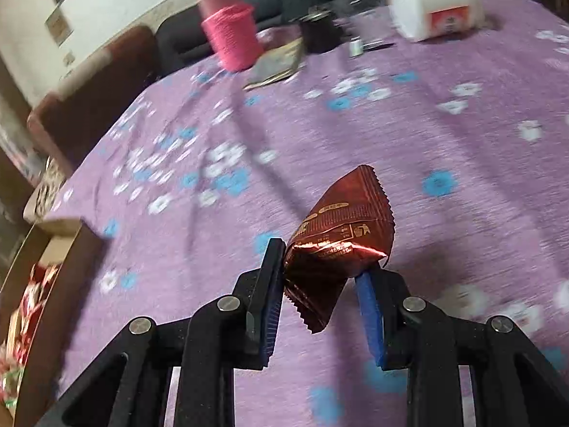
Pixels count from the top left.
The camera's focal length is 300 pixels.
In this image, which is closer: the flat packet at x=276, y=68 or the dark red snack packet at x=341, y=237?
the dark red snack packet
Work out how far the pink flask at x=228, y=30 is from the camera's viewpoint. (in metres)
about 0.422 m
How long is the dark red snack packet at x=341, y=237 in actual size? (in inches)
about 2.1 in
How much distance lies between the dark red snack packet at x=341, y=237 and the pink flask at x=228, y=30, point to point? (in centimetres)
about 43.6 cm
